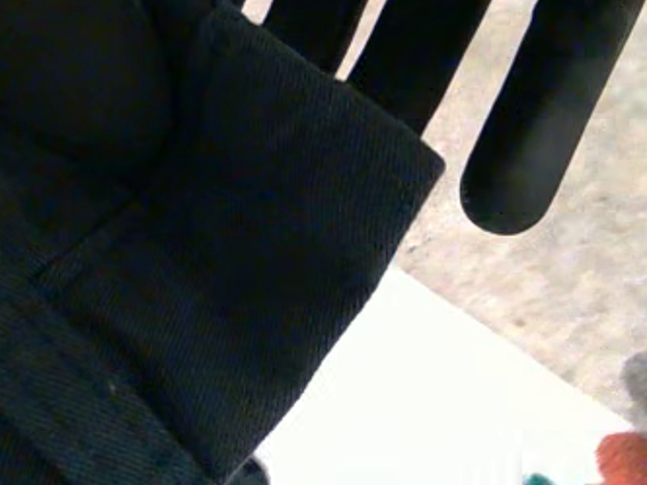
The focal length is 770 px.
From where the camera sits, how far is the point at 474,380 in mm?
463

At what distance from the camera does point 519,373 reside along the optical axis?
53.9cm

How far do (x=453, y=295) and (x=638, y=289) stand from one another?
5.11 inches

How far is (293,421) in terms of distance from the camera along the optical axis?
0.969 feet

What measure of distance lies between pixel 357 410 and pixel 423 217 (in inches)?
9.74

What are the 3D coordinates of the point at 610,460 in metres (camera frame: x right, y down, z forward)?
(0.109, 0.083, 0.305)

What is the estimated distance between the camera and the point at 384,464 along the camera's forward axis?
0.310 metres

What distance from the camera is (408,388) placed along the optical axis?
15.36 inches

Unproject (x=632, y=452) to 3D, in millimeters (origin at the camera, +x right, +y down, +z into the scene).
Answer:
(113, 77, 295)

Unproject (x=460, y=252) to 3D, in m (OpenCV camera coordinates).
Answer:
(0.099, 0.007, 0.568)

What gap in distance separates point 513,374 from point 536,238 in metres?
0.100

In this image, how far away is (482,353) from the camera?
0.522 m

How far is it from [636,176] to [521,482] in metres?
0.260

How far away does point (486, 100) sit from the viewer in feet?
1.744

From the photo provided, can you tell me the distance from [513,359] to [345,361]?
228mm

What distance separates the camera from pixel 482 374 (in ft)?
1.590

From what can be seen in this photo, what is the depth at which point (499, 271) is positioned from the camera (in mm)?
571
